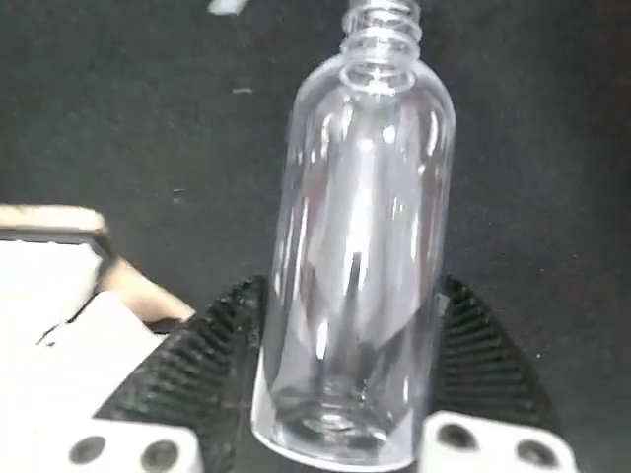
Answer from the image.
**Question:** What depth would a depth sensor at the camera report for the tan strip located at (137, 291)? I need it in m. Just the number.
**Answer:** 0.211

**Question:** I want to know how far pixel (293, 16) is from the camera. I need it in m. Just the number.
**Answer:** 0.133

**Question:** In this picture, how far from the camera is pixel (77, 159)? I need it in m. Just the number.
**Answer:** 0.167

**Question:** So how far away from us is pixel (130, 50) in this picture? I need it in m. Just the number.
**Answer:** 0.144

**Question:** Which is nearer in depth, pixel (51, 253) or pixel (230, 83)?
**Answer:** pixel (230, 83)

**Question:** How far from the tan strip located at (137, 291) is pixel (512, 394)? I need it in m. Just the number.
**Answer:** 0.173

**Question:** Tell me how far into the scene pixel (559, 316) sits, measured from the camera. I need it in m. Just the number.
**Answer:** 0.180

